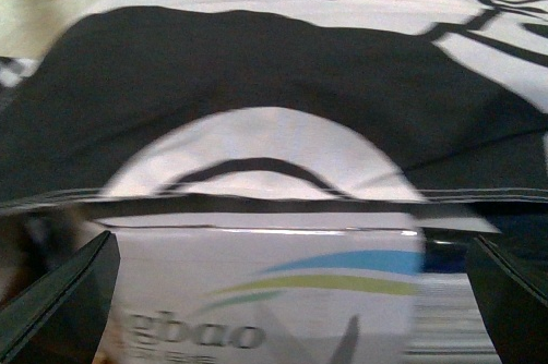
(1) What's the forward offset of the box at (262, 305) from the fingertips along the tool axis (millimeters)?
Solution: 62 millimeters
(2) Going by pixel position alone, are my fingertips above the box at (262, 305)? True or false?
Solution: true
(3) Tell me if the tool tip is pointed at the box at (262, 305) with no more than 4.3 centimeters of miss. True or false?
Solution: false
